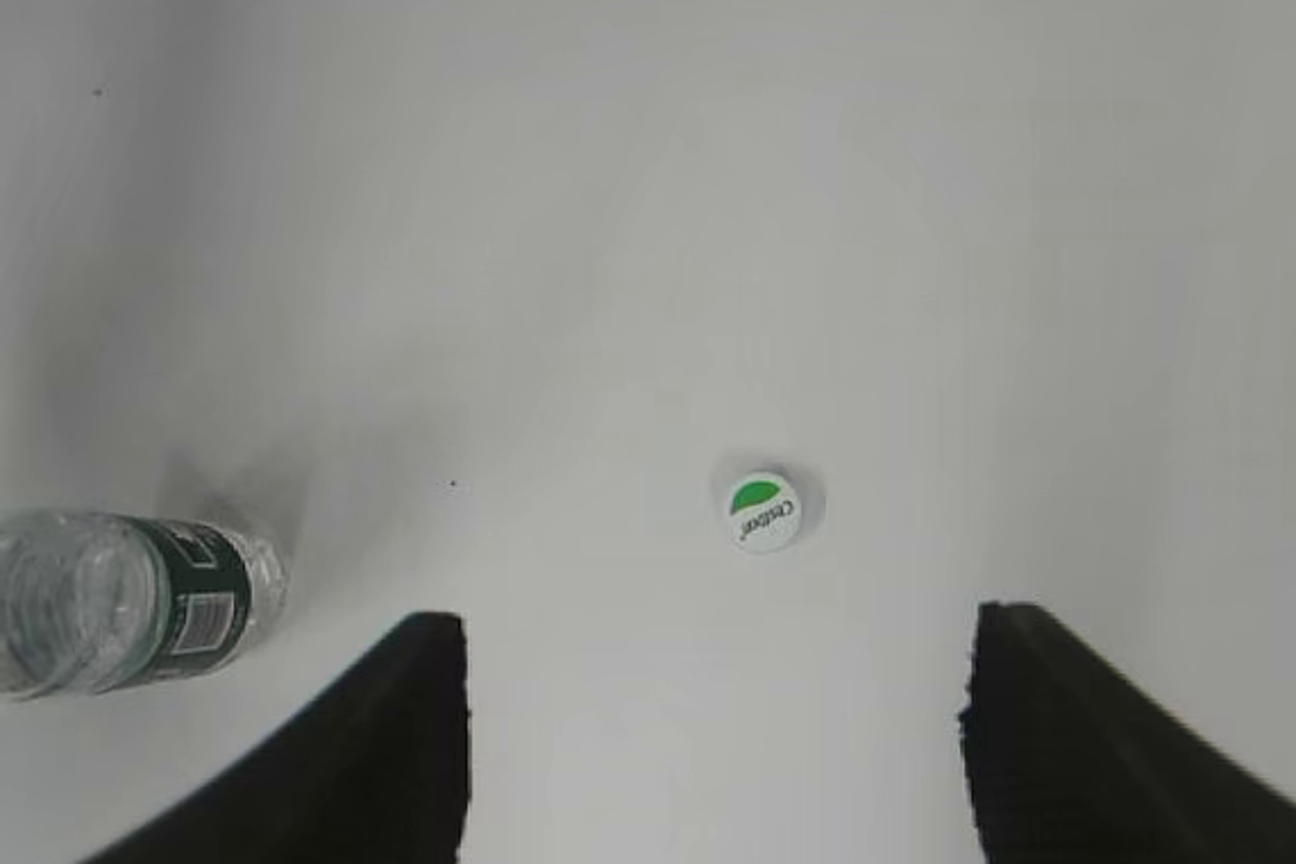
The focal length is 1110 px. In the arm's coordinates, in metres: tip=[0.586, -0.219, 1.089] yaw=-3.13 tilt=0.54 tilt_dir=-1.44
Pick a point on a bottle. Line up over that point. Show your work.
Bottle: pixel (114, 602)
Spot straight below the gripper: (767, 608)
Gap right in the picture ≈ -0.200 m
Gap up in the picture ≈ 0.006 m
Picture right, in the arm's axes = (cos(yaw), sin(yaw)) = (cos(-3.13), sin(-3.13)) = (-1.000, -0.012)
Picture up, in the arm's axes = (-sin(yaw), cos(yaw)) = (0.012, -1.000)
Move = gap right × picture right + gap up × picture up = -0.200 × (-1.000, -0.012) + 0.006 × (0.012, -1.000) = (0.200, -0.004) m
Target = tip + move = (0.586, -0.219) + (0.200, -0.004) = (0.786, -0.223) m
Length of the move = √(0.200² + (-0.004)²) = 0.200 m
Lined up before moving (within 0.02 m)? 0.200 ≥ 0.02, so no
